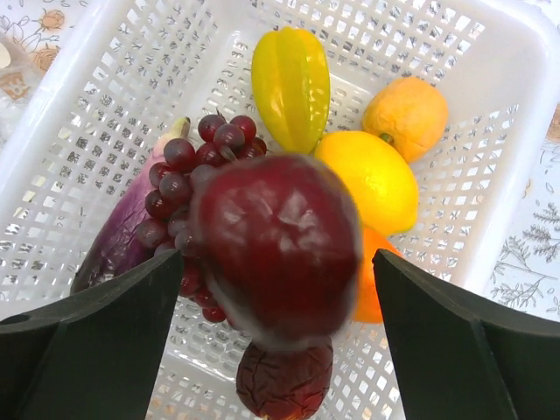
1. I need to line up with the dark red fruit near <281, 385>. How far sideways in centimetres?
Right 0.2 cm
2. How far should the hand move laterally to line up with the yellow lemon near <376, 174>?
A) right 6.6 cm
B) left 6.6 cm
A) right 6.6 cm
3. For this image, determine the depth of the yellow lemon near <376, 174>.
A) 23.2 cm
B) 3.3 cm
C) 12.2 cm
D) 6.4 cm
A) 23.2 cm
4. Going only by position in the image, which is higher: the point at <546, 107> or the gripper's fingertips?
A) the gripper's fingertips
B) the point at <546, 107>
B) the point at <546, 107>
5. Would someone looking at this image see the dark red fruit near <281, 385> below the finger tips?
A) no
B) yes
B) yes
